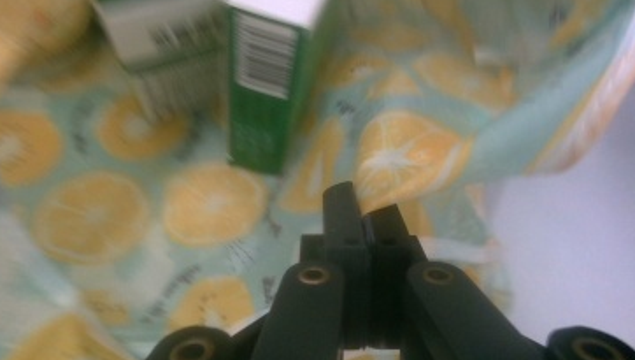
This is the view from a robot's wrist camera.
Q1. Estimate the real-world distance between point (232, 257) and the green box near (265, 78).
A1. 0.086 metres

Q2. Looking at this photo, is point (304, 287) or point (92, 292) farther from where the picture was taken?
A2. point (92, 292)

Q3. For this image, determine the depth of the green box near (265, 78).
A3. 0.151 metres

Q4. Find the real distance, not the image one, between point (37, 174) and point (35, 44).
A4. 0.067 metres

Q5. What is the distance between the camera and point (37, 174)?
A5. 0.181 metres

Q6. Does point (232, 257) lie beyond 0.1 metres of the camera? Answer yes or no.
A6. yes

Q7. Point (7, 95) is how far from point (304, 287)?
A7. 0.214 metres

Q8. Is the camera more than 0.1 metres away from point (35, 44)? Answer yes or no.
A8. yes

